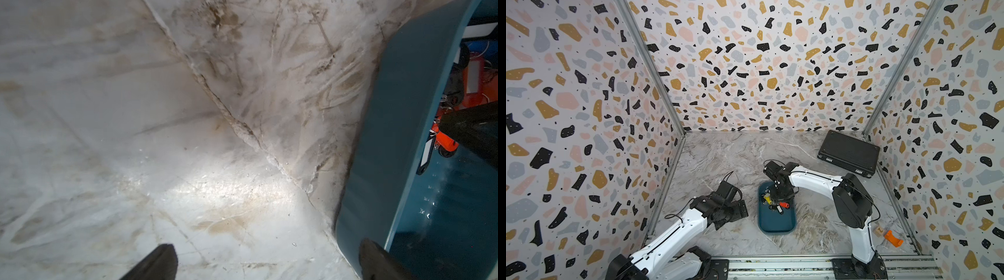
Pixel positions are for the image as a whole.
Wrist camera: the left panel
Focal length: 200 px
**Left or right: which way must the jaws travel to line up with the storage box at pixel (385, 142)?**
My answer: right.

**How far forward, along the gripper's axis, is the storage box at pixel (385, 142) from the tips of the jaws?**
Something like 7.0 cm.

